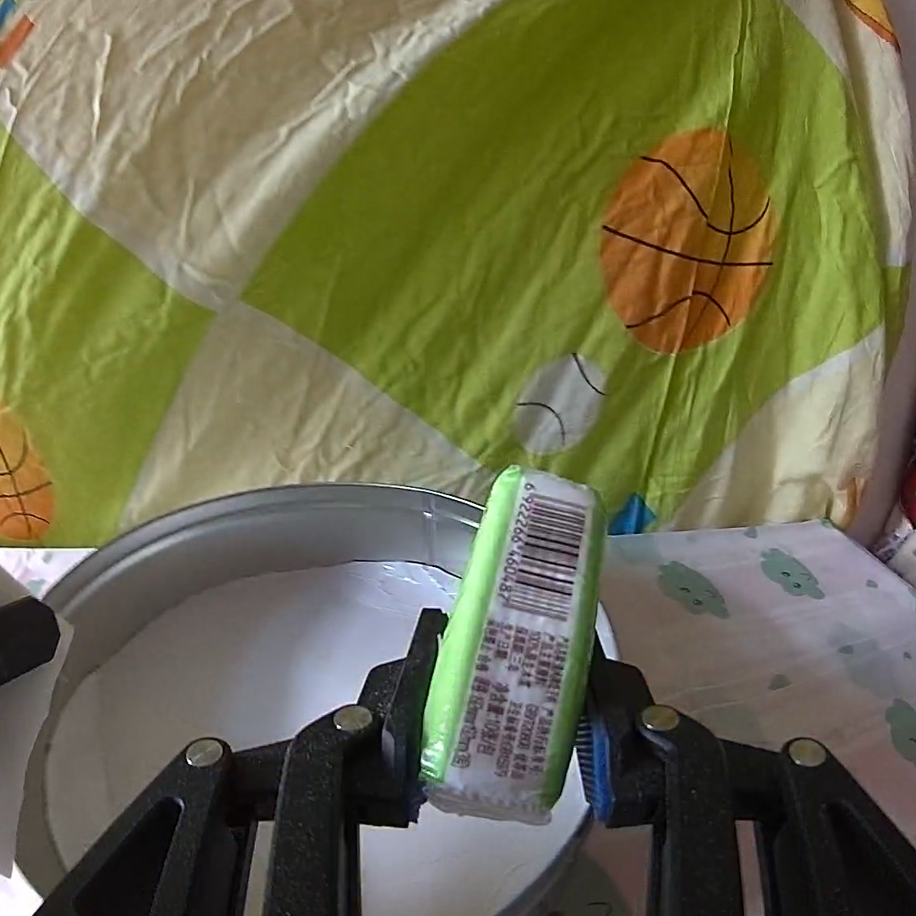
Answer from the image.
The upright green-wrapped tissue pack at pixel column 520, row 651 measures 2.7 cm across.
